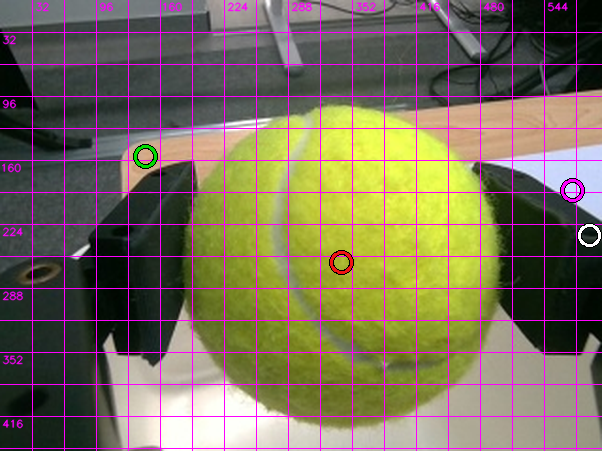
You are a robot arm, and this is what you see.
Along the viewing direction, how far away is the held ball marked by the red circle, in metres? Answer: 0.071
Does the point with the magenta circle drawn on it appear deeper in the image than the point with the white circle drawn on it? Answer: yes
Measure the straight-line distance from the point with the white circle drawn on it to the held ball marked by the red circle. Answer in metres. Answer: 0.048
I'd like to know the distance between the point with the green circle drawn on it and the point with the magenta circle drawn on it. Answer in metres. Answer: 0.393
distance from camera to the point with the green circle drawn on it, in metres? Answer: 0.362
